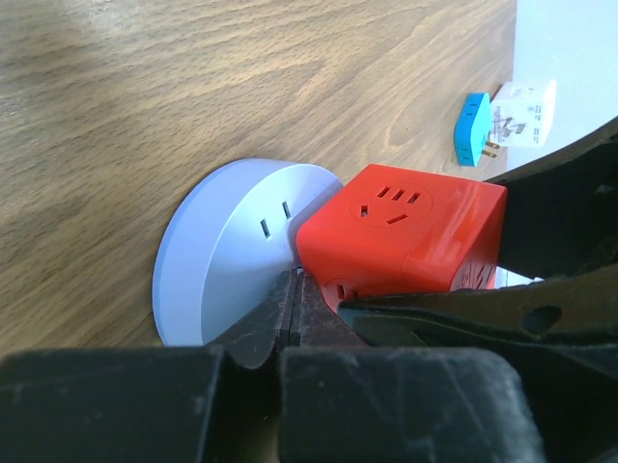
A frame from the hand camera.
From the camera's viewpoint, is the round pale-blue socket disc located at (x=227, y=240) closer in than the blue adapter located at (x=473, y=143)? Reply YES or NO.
YES
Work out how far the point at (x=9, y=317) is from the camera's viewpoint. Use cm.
10.3
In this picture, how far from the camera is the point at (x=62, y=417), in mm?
30
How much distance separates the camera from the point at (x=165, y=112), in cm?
12.9
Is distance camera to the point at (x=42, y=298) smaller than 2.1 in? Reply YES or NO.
NO
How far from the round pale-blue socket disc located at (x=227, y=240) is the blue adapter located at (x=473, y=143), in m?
0.321
